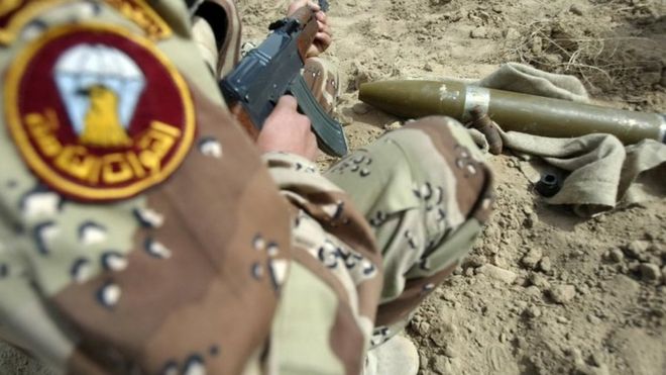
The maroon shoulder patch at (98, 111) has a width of 90mm.
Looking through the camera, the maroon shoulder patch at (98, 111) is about 344mm away.
